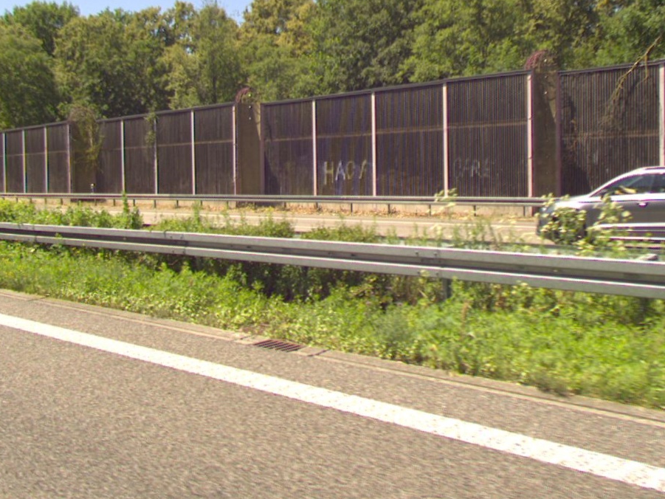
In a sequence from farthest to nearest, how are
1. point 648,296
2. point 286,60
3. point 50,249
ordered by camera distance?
point 286,60, point 50,249, point 648,296

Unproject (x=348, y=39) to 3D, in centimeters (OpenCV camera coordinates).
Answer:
(100, -1274, 4504)

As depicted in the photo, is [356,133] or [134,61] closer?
[356,133]

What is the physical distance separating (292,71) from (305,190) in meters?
9.47

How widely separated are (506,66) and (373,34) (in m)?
18.1

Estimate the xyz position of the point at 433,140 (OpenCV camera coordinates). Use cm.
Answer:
(419, -440, 3035)

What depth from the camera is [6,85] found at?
2282 inches

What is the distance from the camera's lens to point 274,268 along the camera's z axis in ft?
30.5

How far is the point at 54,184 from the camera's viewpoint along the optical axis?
49684 mm

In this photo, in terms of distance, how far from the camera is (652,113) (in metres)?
25.4

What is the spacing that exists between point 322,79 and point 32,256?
131 ft

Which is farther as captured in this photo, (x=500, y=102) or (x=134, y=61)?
(x=134, y=61)

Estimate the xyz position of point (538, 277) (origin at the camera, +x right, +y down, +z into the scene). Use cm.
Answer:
(185, 24, 670)

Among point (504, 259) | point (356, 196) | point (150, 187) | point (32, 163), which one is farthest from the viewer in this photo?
point (32, 163)

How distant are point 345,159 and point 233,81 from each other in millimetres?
12519

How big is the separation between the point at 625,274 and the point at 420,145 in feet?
81.9

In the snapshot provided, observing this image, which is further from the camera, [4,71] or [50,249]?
[4,71]

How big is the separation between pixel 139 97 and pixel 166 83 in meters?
3.69

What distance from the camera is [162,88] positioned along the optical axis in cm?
6802

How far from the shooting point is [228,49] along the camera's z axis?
169 ft

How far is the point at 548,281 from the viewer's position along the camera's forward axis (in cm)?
665

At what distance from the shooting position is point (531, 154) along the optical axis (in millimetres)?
27149

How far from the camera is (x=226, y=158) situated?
37985mm
